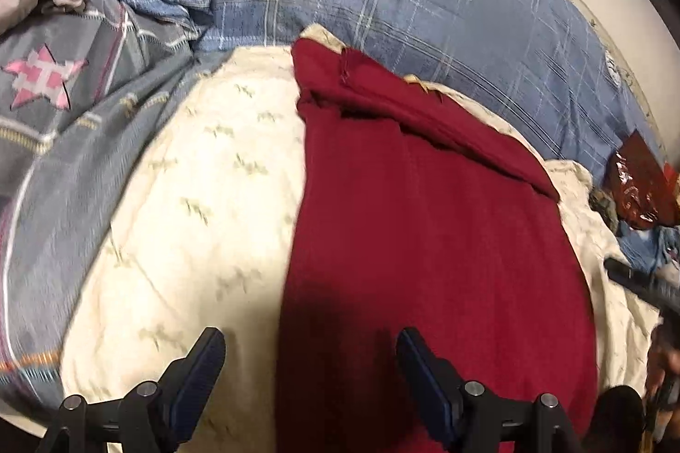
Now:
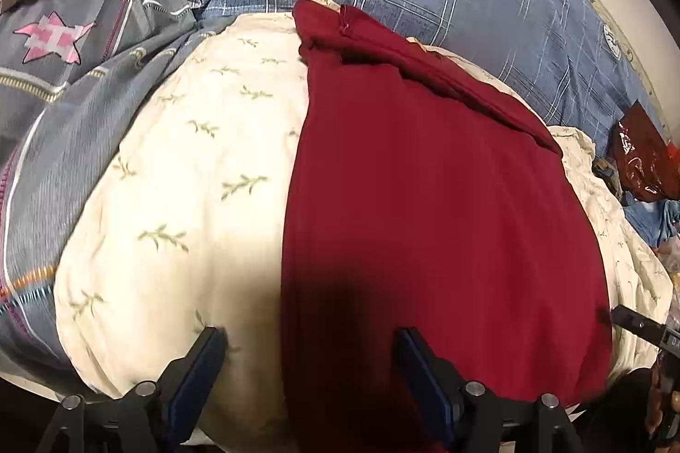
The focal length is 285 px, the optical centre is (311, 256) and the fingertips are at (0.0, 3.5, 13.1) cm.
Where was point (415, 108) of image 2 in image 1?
[414, 169]
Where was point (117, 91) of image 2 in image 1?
[108, 149]
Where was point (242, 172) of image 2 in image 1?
[237, 266]
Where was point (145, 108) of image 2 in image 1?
[137, 172]
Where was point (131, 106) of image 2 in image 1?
[121, 172]
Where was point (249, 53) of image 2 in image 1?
[245, 105]
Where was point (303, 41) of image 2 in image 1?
[301, 93]
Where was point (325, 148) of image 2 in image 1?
[321, 235]
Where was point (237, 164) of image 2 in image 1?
[232, 256]
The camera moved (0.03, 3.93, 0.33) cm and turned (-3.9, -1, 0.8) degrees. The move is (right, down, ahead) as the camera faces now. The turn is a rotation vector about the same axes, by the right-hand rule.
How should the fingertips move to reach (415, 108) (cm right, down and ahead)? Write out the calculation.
Match in image 1: (414, 169)
Lens distortion: too large to triangulate
Depth: about 19.6 cm
Right of the camera: about 8.4 cm
Down from the camera: about -11.9 cm
From the fingertips = (right, down, depth) - fingertips = (8.4, -11.9, 19.6) - (0.0, 3.5, 13.1) = (8.4, -15.4, 6.5) cm
Between the fingers? no
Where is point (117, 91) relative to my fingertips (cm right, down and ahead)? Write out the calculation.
Match in image 1: (108, 149)
Lens distortion: too large to triangulate
Depth: about 15.2 cm
Right of the camera: about -14.7 cm
Down from the camera: about -12.5 cm
From the fingertips = (right, down, depth) - fingertips = (-14.7, -12.5, 15.2) - (0.0, 3.5, 13.1) = (-14.7, -16.0, 2.1) cm
Between the fingers? no
